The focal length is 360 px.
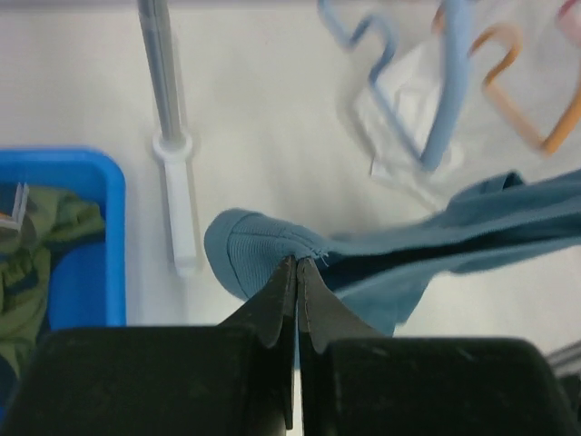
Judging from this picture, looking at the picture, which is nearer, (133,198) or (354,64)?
(133,198)

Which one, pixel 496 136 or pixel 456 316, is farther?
pixel 456 316

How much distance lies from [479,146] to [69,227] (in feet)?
1.850

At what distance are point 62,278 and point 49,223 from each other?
3.68 inches

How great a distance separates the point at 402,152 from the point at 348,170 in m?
0.090

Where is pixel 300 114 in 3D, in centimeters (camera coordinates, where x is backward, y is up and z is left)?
(-58.5, 17.1, -0.9)

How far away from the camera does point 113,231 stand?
0.354 m

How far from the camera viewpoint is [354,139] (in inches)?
23.48

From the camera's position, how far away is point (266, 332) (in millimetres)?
72

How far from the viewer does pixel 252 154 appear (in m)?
0.547

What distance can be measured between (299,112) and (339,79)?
104mm

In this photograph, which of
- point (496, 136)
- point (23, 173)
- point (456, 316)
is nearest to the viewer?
point (23, 173)

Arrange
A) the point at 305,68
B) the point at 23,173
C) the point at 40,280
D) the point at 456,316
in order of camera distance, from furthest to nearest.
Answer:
the point at 305,68
the point at 456,316
the point at 40,280
the point at 23,173

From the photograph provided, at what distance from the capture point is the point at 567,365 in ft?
1.927

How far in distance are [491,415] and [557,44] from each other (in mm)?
521

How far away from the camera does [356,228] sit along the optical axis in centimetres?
55.7

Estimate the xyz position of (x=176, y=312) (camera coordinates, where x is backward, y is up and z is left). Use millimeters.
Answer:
(-467, -125, 157)

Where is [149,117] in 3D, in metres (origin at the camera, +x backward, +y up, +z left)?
(-0.523, 0.150, 0.217)

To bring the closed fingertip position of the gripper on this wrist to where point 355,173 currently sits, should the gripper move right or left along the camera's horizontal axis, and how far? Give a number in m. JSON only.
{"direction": "right", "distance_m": 0.098}

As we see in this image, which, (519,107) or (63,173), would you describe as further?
(519,107)

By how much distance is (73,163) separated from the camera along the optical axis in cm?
36.8

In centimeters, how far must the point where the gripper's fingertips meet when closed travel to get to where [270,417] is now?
8.8

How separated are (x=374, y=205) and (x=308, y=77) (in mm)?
247

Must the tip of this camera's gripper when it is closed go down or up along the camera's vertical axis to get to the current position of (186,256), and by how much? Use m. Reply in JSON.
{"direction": "down", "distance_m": 0.031}

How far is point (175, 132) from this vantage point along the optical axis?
45.4cm

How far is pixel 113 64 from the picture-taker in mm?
530

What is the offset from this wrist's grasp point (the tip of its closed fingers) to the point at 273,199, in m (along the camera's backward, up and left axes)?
(-0.388, 0.048, 0.033)
